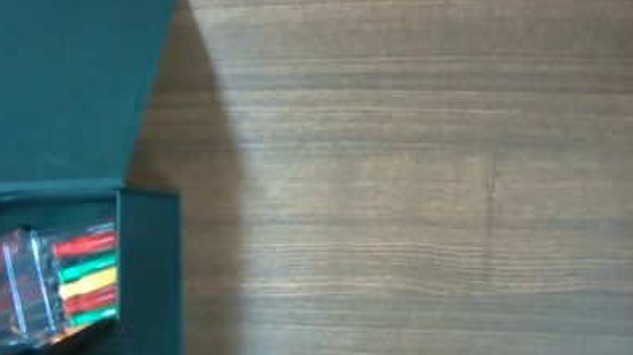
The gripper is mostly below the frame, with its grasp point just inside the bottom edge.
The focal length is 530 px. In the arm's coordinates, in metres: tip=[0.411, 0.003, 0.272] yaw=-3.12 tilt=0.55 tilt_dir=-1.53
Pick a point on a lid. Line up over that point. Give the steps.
Lid: at (13, 87)
Going straight down, the gripper lands at: (392, 253)
Gap right in the image ≈ -0.260 m
Gap up in the image ≈ 0.111 m
Image right, in the arm's axes = (cos(yaw), sin(yaw)) = (cos(-3.12), sin(-3.12)) = (-1.000, -0.022)
Image up, in the arm's axes = (-sin(yaw), cos(yaw)) = (0.022, -1.000)
Move = gap right · image right + gap up · image up = -0.260 · (-1.000, -0.022) + 0.111 · (0.022, -1.000) = (0.262, -0.105) m
Goal = tip + move = (0.411, 0.003) + (0.262, -0.105) = (0.673, -0.102) m
Length of the move = √(0.262² + (-0.105)²) = 0.282 m
Lined up before the move (within 0.02 m)? 0.282 ≥ 0.02, so no
